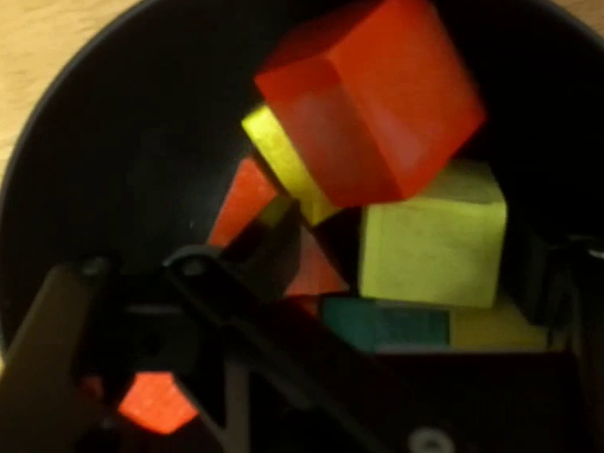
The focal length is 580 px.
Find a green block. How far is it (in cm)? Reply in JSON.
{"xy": [386, 324], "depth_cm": 15.8}
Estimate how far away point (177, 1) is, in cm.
13.0
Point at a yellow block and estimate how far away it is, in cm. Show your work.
Location: (435, 250)
Endpoints: (361, 226), (503, 238)
Size in the image = sqrt((503 - 361)**2 + (238 - 226)**2) = 143 px
Physical size ~ 3.5 cm
Distance = focal length * physical size / size in the image = 580 * 3.5 / 143 = 14.2 cm
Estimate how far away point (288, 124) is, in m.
0.139
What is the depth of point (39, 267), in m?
0.160
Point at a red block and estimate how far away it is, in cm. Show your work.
Location: (378, 94)
Endpoints: (329, 16), (419, 191)
Size in the image = sqrt((419 - 329)**2 + (191 - 16)**2) = 197 px
Physical size ~ 4.5 cm
Distance = focal length * physical size / size in the image = 580 * 4.5 / 197 = 13.2 cm
